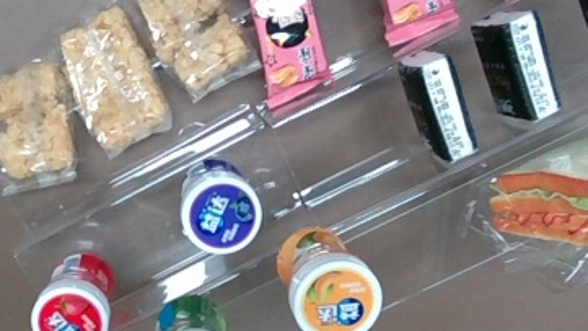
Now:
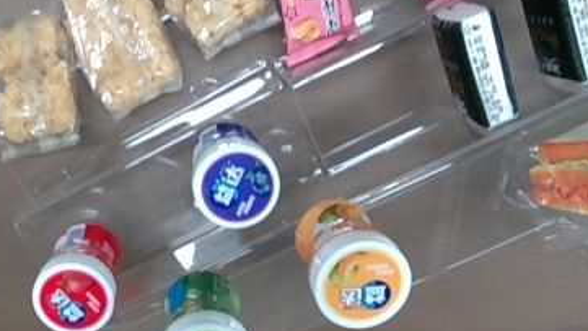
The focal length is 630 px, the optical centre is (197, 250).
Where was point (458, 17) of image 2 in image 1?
[419, 63]
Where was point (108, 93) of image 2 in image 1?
[103, 133]
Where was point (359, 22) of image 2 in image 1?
[334, 69]
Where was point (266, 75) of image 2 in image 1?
[249, 117]
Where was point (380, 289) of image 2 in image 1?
[353, 306]
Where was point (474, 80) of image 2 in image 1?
[436, 119]
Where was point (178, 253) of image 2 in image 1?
[168, 282]
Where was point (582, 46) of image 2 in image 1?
[531, 89]
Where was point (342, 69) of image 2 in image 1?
[318, 110]
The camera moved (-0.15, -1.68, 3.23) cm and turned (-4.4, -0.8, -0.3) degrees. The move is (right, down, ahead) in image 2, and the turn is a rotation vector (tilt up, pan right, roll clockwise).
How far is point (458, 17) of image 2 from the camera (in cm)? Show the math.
Same point in image 1: (419, 63)
Lens distortion: small
Corrected for the turn = (419, 63) rotated by (4.4, 0.8, 0.3) degrees = (436, 9)
Parallax in x = 436 − 458 = -22 px
Pixels from centre = 436 − 197 = 239 px
Depth = (focal length × move right − pixels from centre × move ahead) / parallax = (630 × (-0.15) − 239 × 3.23) / (-22) = (-94.5 − 771.97) / (-22) = -866.47 / (-22) = 39.4 cm
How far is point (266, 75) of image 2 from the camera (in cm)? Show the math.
Same point in image 1: (249, 117)
Lens distortion: small
Corrected for the turn = (249, 117) rotated by (4.4, 0.8, 0.3) degrees = (260, 66)
Parallax in y = 66 − 75 = -9 px, too small to triangulate
Estimated depth ≈ 51.5 cm
